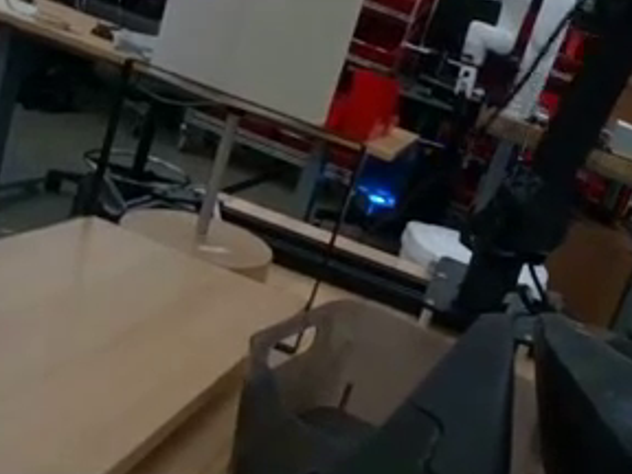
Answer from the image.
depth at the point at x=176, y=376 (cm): 45
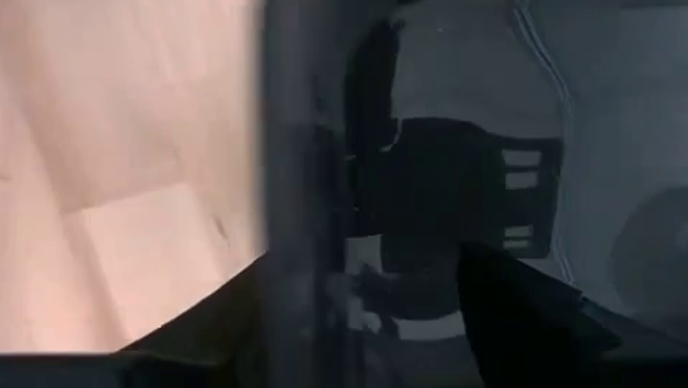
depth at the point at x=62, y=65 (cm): 15
